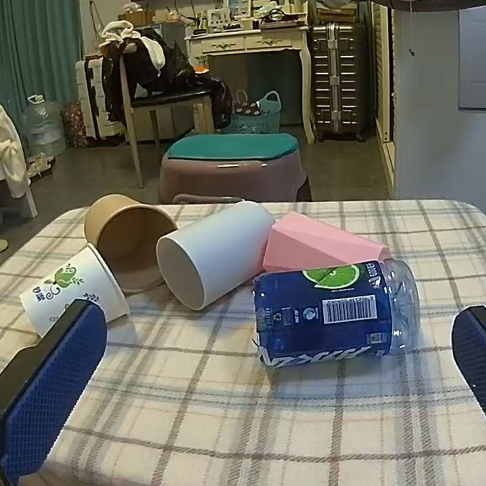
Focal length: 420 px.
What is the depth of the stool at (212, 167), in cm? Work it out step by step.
Actual size ≈ 31.8 cm
Endpoints: (160, 168), (301, 167)
Size in the image = √((301 - 160)² + (168 - 167)²) = 141 px
Distance = focal length · actual size / size in the image = 420 · 31.8 / 141 = 94.7 cm
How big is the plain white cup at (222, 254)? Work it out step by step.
Actual size ≈ 10.3 cm
Endpoints: (165, 280), (268, 234)
Size in the image = √((268 - 165)² + (280 - 234)²) = 113 px
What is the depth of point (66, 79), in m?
3.122
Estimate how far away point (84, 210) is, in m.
0.564
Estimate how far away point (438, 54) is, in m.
1.161
